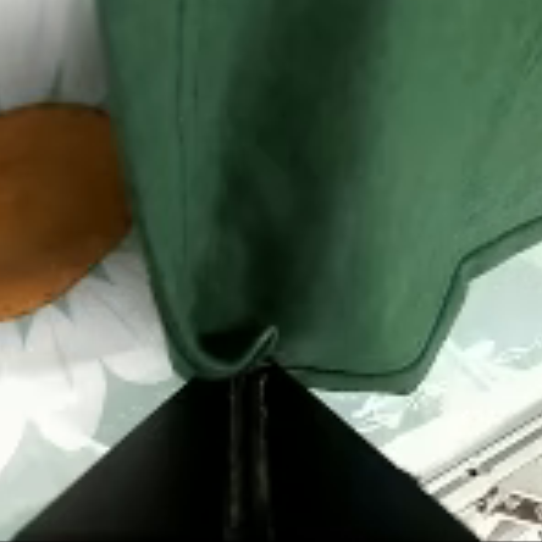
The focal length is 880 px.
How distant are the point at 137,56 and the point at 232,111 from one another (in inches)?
0.84

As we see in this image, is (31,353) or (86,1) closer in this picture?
(86,1)

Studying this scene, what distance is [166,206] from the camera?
130mm

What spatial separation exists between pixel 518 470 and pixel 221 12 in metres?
0.306

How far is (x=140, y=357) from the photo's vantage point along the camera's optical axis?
161 mm

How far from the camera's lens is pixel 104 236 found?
0.430 ft

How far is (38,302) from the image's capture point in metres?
0.133

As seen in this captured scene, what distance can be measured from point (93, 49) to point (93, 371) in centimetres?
6.6

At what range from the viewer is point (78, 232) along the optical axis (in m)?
0.127

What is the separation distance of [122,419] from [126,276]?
4.1cm

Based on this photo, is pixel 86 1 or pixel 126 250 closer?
pixel 86 1

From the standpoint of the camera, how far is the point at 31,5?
100 millimetres

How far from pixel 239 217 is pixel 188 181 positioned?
1.4 cm

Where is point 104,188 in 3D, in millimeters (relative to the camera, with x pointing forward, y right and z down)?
(124, -24, -12)

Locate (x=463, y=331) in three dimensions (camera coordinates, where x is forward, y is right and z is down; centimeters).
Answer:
(26.4, 5.7, 1.8)

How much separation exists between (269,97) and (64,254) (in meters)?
0.038

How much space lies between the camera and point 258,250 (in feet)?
0.478

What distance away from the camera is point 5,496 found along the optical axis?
0.549ft

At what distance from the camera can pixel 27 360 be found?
142 mm

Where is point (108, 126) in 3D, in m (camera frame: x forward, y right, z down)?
(0.117, -0.022, -0.019)
